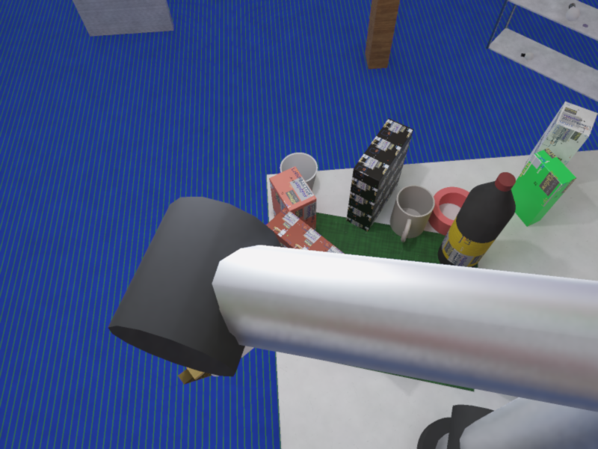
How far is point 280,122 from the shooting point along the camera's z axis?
2.102 m

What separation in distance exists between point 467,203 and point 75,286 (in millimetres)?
1450

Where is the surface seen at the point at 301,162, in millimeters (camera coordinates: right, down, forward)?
(6, -150, 1133)

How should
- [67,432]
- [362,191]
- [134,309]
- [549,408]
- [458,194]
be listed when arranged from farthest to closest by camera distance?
[67,432]
[458,194]
[362,191]
[549,408]
[134,309]

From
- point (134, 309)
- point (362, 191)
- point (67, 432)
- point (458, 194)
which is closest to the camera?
point (134, 309)

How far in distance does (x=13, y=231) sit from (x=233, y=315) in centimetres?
187.4

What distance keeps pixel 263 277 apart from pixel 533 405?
0.305 meters

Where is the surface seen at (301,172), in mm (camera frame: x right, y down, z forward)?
(6, -128, 1162)

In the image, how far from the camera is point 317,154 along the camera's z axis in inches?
79.18

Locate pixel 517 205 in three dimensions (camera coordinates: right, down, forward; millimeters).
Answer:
(518, -45, 1115)

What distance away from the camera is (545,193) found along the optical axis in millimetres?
1014

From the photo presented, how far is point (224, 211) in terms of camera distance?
35.5cm

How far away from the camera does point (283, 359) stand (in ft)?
3.202

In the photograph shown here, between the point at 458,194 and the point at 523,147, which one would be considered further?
the point at 523,147

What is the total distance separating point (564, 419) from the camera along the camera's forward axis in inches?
15.09

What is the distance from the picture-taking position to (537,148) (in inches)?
43.80

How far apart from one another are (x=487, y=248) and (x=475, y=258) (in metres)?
0.041

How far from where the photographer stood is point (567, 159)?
1.057 metres

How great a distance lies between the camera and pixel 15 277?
1.760 meters

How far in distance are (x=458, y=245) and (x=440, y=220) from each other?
11.9 cm

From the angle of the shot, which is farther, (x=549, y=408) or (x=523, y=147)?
(x=523, y=147)

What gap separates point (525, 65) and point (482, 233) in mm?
1717
